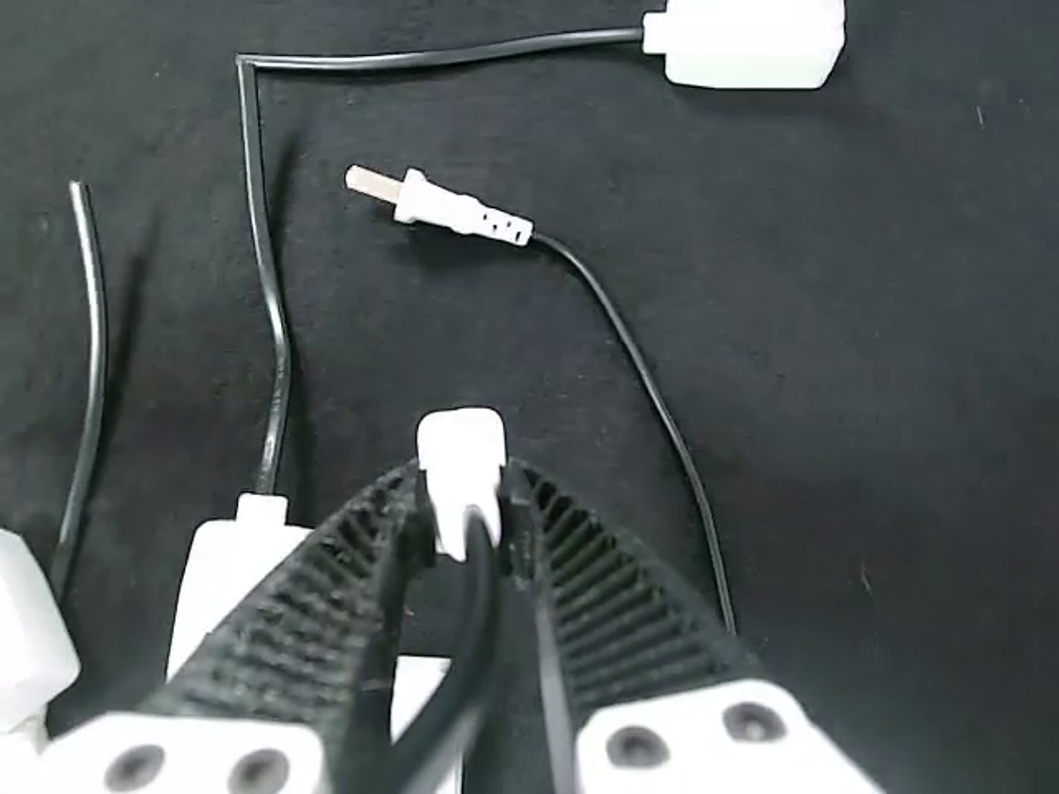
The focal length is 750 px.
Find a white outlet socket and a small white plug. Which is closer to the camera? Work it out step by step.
White outlet socket: at (745, 42), depth: about 21.9 cm
Small white plug: at (459, 463), depth: about 13.2 cm
Depths: 13.2 < 21.9
Answer: small white plug
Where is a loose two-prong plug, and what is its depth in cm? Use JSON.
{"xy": [439, 200], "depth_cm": 20.7}
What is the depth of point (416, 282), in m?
0.220
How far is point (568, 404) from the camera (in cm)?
20.9
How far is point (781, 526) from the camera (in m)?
0.198
